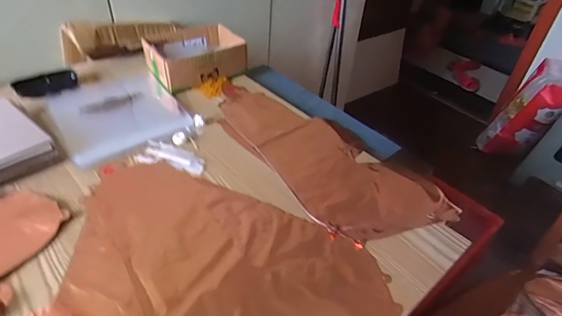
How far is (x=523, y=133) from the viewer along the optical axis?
2084mm

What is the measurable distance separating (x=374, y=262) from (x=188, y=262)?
0.780 ft

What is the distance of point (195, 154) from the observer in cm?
63.2

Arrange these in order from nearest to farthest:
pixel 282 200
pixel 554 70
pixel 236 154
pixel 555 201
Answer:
pixel 282 200, pixel 236 154, pixel 555 201, pixel 554 70

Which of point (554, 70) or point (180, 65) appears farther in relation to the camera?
point (554, 70)

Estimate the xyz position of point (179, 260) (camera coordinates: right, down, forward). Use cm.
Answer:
(-12.7, 12.9, 47.8)

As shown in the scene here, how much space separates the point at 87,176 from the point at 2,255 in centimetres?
15.4

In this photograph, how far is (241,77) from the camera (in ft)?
2.719

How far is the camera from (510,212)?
1.724 metres

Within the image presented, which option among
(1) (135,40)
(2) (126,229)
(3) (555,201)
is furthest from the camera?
(3) (555,201)

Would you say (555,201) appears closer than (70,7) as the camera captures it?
No

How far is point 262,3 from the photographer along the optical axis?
1.206 metres

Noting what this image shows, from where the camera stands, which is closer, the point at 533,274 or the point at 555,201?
the point at 533,274

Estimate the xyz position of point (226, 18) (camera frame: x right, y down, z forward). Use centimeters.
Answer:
(-18.2, -46.8, 127.6)

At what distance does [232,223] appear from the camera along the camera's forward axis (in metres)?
0.527

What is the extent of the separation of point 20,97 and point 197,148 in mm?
358

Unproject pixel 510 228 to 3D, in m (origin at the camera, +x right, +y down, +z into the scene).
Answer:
(1.032, 0.315, 1.714)

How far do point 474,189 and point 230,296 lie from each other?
62.92 inches

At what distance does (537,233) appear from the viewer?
5.566 feet

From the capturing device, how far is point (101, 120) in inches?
27.23

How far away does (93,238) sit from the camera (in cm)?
49.6

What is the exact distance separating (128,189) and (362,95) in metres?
2.380

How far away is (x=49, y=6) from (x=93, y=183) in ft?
1.465
